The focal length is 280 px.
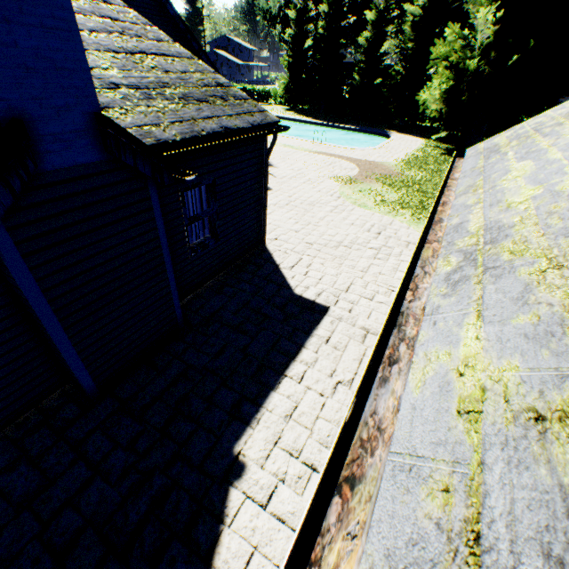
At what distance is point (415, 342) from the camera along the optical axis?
1770 millimetres

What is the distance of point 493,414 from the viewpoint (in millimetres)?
984

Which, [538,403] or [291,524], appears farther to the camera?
[291,524]

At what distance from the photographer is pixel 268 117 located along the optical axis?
6.94 meters

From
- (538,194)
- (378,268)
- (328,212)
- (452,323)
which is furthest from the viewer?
(328,212)

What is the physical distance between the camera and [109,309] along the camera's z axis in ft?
14.4

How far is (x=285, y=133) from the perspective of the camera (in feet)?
110

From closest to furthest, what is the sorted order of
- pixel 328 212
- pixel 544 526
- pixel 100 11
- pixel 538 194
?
pixel 544 526
pixel 538 194
pixel 100 11
pixel 328 212

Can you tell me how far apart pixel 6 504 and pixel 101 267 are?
3159 millimetres

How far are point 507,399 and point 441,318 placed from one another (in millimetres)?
617

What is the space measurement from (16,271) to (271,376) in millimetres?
3930

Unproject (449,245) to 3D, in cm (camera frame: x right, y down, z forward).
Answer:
(135, -32, 233)

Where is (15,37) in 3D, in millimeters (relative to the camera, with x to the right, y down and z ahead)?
(-2413, -2214, 2553)

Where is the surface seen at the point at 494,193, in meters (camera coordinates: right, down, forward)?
(2.11, -0.92, 2.86)

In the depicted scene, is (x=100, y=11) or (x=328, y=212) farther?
(x=328, y=212)

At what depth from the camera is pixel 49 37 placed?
274cm

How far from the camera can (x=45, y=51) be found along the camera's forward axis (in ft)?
9.04

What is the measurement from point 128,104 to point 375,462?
5596 mm

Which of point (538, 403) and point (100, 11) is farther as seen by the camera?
point (100, 11)

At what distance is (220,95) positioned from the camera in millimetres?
6059

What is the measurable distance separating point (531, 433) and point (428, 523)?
1.38 feet

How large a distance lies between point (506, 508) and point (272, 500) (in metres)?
3.86

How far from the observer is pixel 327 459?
1.12 metres
